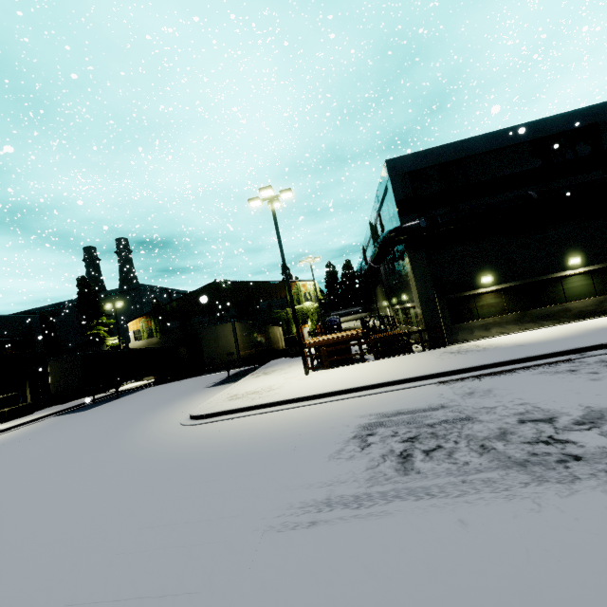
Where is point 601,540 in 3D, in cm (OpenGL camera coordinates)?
(318, -252, -324)

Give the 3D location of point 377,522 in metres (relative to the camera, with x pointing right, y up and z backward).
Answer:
(1.03, -3.03, -4.21)

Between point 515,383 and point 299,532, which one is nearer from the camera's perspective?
point 299,532

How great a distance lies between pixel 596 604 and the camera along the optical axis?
104 inches

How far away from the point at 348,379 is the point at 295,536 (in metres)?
8.60

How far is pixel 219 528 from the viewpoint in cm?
481

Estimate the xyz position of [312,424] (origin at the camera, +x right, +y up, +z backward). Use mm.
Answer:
(263, -3527, -8852)

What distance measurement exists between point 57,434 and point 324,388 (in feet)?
45.8

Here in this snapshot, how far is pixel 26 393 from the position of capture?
83.0 feet

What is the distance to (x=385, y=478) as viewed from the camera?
207 inches

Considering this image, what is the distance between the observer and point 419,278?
16953 mm

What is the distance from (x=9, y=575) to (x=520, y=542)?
732cm

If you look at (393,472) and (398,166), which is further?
(398,166)

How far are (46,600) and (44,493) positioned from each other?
5109 mm

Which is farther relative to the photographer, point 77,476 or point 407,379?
point 407,379

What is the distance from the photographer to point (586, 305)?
1598cm

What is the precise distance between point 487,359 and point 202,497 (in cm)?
1028

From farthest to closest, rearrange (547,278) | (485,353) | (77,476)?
(547,278)
(485,353)
(77,476)

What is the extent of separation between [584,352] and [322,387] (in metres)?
9.06

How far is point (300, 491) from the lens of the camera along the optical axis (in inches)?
213

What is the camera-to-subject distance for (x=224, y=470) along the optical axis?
6.94 m

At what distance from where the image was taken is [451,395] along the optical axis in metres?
8.82

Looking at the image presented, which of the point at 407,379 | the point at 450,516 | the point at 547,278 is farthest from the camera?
the point at 547,278
